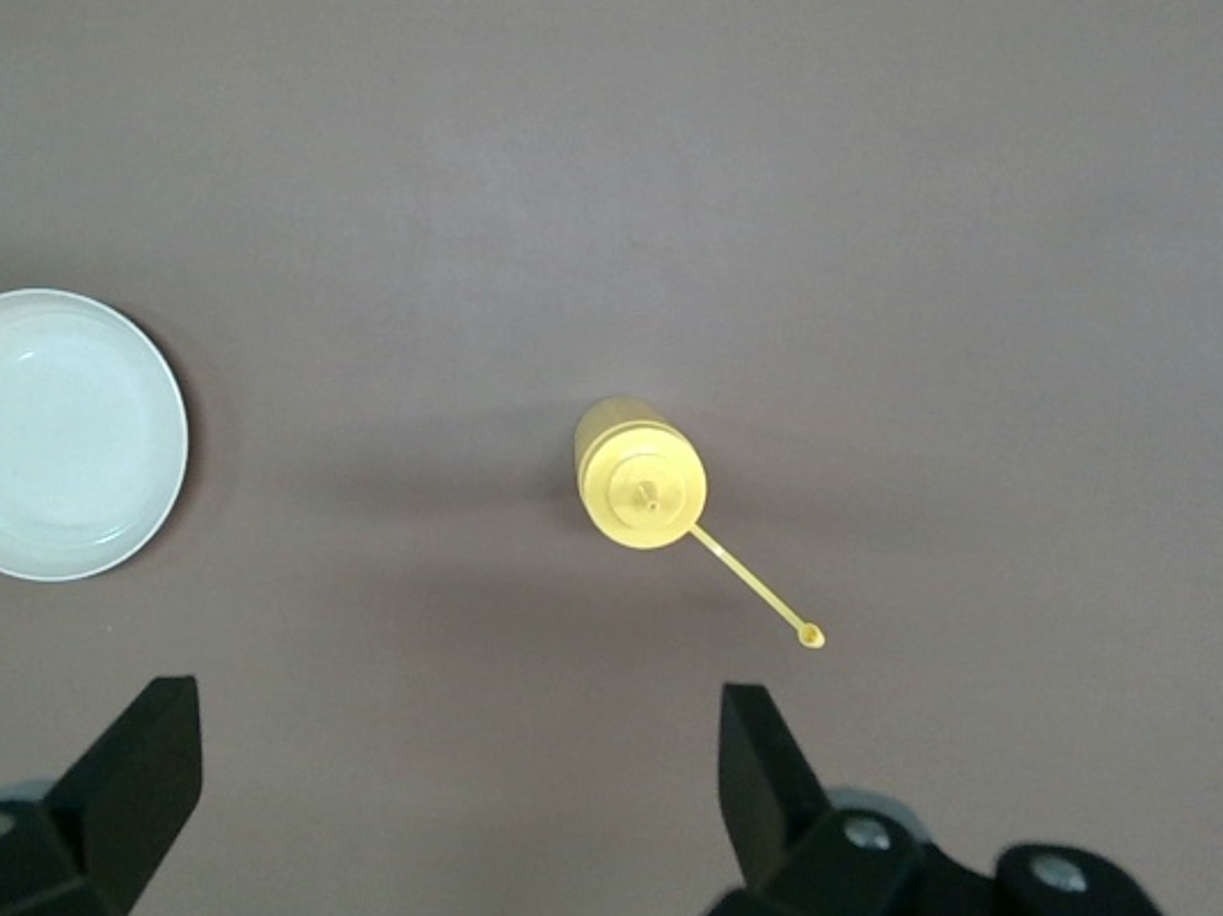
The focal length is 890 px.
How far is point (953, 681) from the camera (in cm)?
60.7
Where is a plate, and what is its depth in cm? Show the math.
Location: (44, 424)
Edge pixels: (44, 289), (44, 580)
Size in the image = 580 − 289 = 291 px
Actual size ≈ 19.9 cm
Distance from the camera = focal length × actual size ÷ size in the image = 890 × 19.9 ÷ 291 = 60.9 cm
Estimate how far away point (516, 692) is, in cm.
61.8
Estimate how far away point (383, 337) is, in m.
0.605
